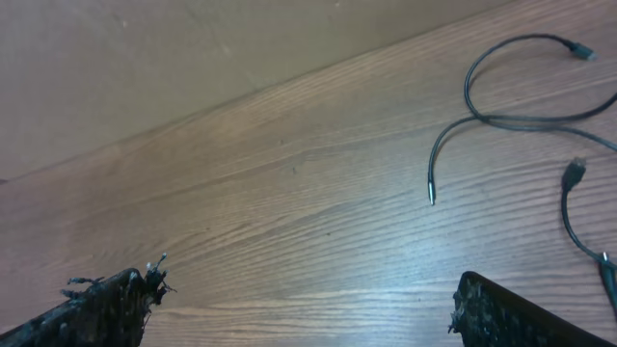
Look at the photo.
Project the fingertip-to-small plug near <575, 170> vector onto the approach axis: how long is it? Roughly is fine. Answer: 26cm
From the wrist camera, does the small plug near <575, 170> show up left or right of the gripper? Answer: right
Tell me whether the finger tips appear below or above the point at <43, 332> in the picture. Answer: above
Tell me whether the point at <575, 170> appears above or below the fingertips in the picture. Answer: above
